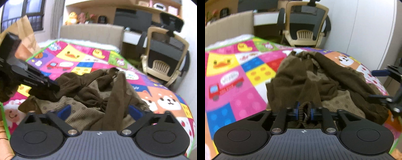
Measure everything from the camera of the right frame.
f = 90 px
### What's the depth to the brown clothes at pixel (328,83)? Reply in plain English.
The brown clothes at pixel (328,83) has a depth from the camera of 240 mm.

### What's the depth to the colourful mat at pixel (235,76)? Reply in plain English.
The colourful mat at pixel (235,76) has a depth from the camera of 277 mm.

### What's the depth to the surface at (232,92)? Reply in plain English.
The surface at (232,92) has a depth from the camera of 219 mm.

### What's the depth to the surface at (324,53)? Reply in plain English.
The surface at (324,53) has a depth from the camera of 515 mm.

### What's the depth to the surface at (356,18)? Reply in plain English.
The surface at (356,18) has a depth from the camera of 578 mm.

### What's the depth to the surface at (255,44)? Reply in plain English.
The surface at (255,44) has a depth from the camera of 623 mm.

